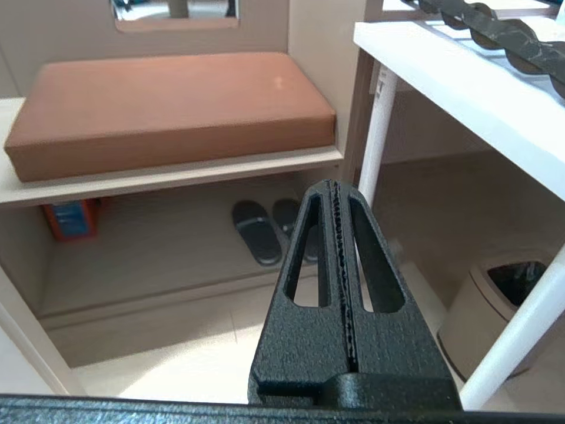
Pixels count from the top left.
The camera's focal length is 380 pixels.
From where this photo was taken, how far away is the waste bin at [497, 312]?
Relative to the camera, the waste bin at [497, 312] sits at a depth of 78.8 centimetres.
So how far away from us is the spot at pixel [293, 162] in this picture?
The spot at pixel [293, 162] is at a depth of 90.2 centimetres.
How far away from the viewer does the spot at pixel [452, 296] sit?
Looking through the camera, the spot at pixel [452, 296] is about 113.7 centimetres away.
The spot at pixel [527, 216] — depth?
The camera is separated from the spot at pixel [527, 216] by 144.6 centimetres.
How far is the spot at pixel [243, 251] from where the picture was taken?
The depth of the spot at pixel [243, 251] is 116.7 centimetres.
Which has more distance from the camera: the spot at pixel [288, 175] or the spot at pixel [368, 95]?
In terms of distance to the camera, between the spot at pixel [368, 95] and the spot at pixel [288, 175] the larger belongs to the spot at pixel [288, 175].
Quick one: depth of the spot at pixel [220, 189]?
The z-distance from the camera to the spot at pixel [220, 189] is 134.2 centimetres.
